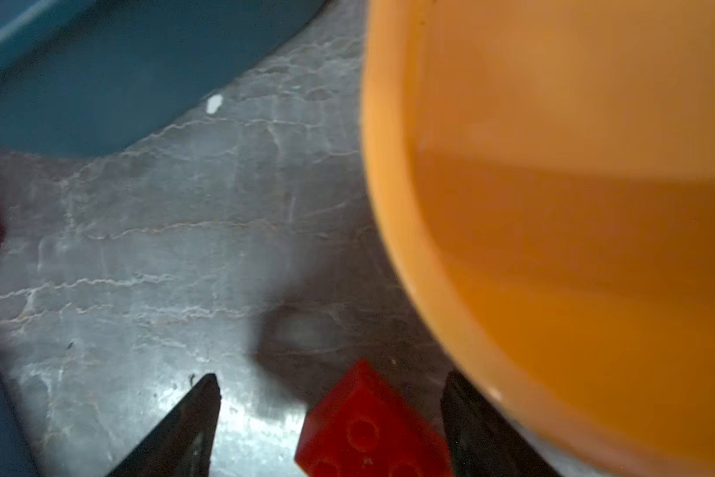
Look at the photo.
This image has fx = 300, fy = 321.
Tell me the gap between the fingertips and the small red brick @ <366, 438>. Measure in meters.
The Euclidean distance from the gripper fingertips to the small red brick @ <366, 438> is 0.018m.
